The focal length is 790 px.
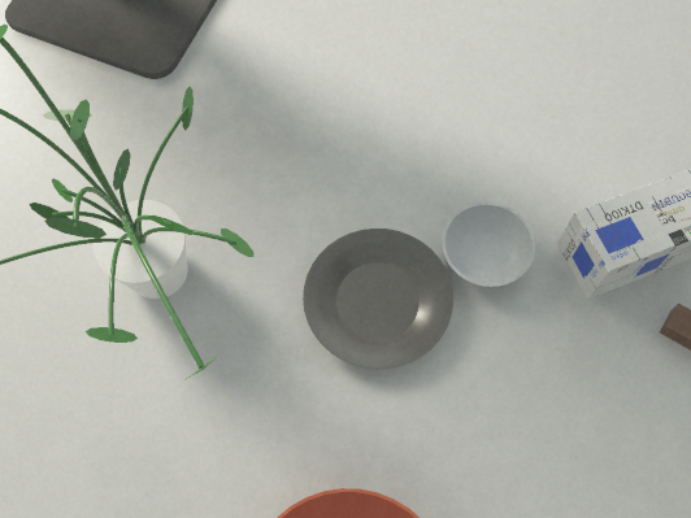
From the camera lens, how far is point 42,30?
906mm

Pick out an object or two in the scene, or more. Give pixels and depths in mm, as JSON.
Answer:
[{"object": "plate", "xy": [378, 299], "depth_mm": 777}]

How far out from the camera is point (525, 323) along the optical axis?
769mm

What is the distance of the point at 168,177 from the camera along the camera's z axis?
0.839 meters

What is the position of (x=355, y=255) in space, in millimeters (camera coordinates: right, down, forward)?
(10, -4, 789)

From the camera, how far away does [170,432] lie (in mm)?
732

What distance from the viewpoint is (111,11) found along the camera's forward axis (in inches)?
36.03

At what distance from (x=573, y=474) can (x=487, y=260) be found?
0.217 m

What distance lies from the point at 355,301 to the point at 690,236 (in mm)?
314

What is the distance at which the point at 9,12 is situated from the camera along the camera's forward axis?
36.11 inches

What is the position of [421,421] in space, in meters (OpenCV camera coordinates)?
(0.070, 0.150, 0.733)

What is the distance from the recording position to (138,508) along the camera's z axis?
2.317ft

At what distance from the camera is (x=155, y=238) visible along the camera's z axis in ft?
2.388
